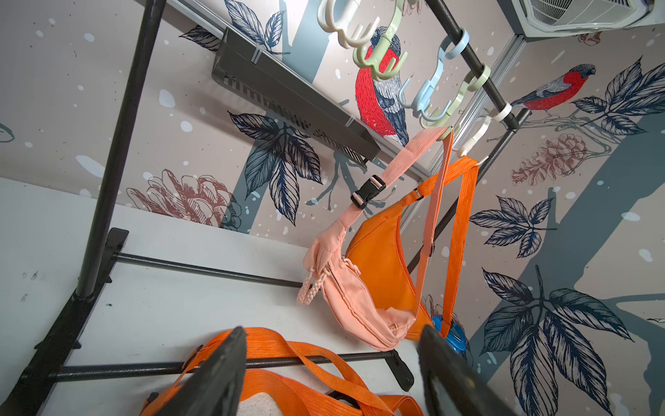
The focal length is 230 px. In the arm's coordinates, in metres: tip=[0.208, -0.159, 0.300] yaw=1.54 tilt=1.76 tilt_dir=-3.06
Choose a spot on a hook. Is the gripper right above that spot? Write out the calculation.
Hook: at (333, 26)
Spot straight below the gripper: below the image
Offset right in the image ≈ -0.097 m
Offset up in the image ≈ 0.254 m
Image right, in the arm's axes = (cos(yaw), sin(yaw)) = (cos(1.54), sin(1.54)) = (0.031, 1.000)
Image up, in the arm's axes = (-sin(yaw), cos(yaw)) = (-1.000, 0.031)
Move = offset right × image right + offset up × image up = -0.097 × (0.031, 1.000) + 0.254 × (-1.000, 0.031) = (-0.257, -0.089) m
Target = tip + move = (0.208, -0.159) + (-0.257, -0.089) = (-0.049, -0.248) m
Length of the move = √((-0.257)² + (-0.089)²) = 0.272 m
Lined up (within 0.02 m)? 0.272 ≥ 0.02, so no
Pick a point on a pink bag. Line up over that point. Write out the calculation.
Pink bag: at (379, 327)
Spot straight below the gripper: below the image
Offset right in the image ≈ 0.209 m
Offset up in the image ≈ 0.299 m
Image right, in the arm's axes = (cos(yaw), sin(yaw)) = (cos(1.54), sin(1.54)) = (0.031, 1.000)
Image up, in the arm's axes = (-sin(yaw), cos(yaw)) = (-1.000, 0.031)
Move = offset right × image right + offset up × image up = 0.209 × (0.031, 1.000) + 0.299 × (-1.000, 0.031) = (-0.293, 0.218) m
Target = tip + move = (0.208, -0.159) + (-0.293, 0.218) = (-0.085, 0.059) m
Length of the move = √((-0.293)² + 0.218²) = 0.365 m
Lined up already (within 0.02 m)? 0.365 ≥ 0.02, so no
